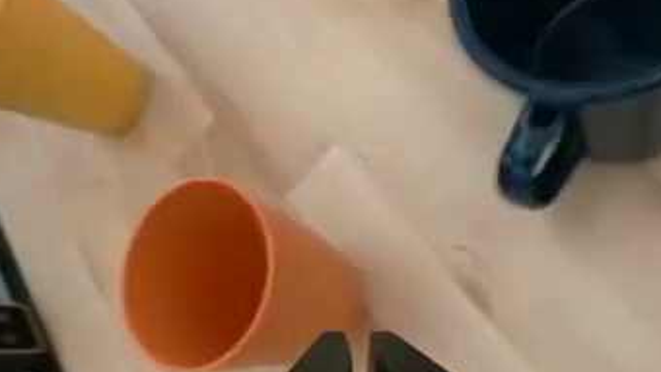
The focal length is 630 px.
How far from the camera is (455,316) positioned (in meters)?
0.295

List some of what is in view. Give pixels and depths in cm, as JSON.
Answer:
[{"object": "orange-red cup", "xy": [205, 275], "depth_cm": 29.3}, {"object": "dark mug", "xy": [623, 10], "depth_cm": 29.3}]

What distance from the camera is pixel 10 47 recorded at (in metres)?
0.343

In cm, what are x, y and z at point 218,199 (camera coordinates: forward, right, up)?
(26.8, -4.8, -0.6)

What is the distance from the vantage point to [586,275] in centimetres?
27.4

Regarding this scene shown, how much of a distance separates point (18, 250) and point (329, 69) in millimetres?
283

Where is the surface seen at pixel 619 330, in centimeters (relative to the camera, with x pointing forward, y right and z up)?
(26.1, 12.0, -6.0)

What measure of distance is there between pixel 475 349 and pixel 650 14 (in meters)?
0.166

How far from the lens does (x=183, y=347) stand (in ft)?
0.852

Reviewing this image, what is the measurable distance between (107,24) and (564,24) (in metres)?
0.335

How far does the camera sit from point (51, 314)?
43.2cm

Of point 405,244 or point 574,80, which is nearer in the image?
point 574,80

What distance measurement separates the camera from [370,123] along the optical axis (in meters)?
0.347

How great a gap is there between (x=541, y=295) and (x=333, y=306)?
0.305 ft

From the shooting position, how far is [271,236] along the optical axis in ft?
0.771

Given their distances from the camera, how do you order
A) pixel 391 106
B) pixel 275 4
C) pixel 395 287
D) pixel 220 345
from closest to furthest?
1. pixel 220 345
2. pixel 395 287
3. pixel 391 106
4. pixel 275 4

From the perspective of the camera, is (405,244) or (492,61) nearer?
(492,61)

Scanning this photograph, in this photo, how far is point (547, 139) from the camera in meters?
0.228
